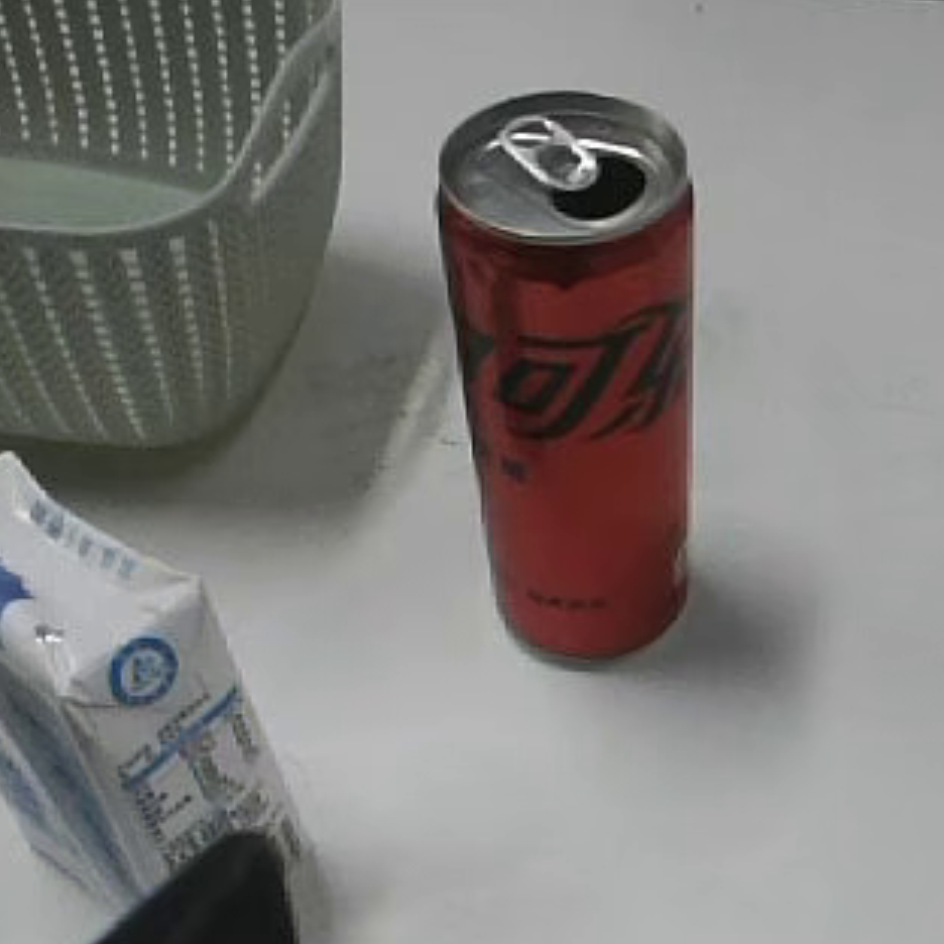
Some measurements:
what is distance of the can at <576, 376> to the camera
(in inches) -> 12.6
How wide is the can at <576, 376>, for grasping purposes in inches? -> 2.0
